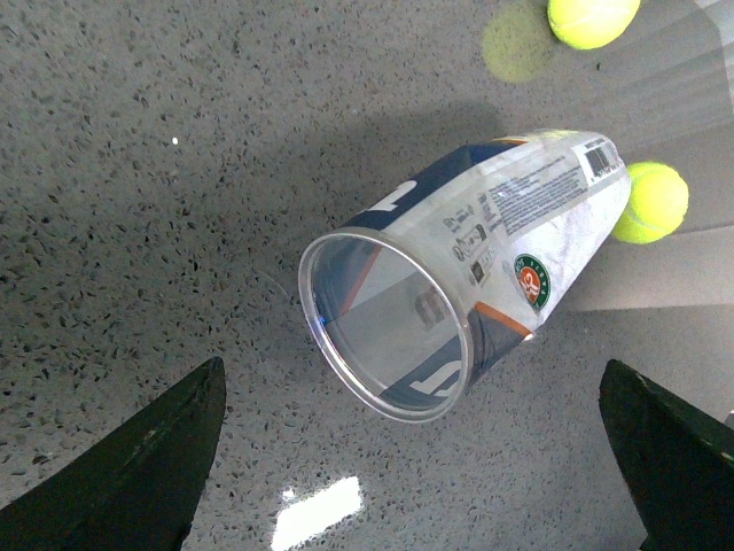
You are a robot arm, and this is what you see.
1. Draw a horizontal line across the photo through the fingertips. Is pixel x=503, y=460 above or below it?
Below.
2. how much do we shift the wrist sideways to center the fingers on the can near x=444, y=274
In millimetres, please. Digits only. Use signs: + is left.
-16
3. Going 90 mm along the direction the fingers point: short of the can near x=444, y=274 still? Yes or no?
No.
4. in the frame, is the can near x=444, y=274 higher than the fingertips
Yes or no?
Yes.
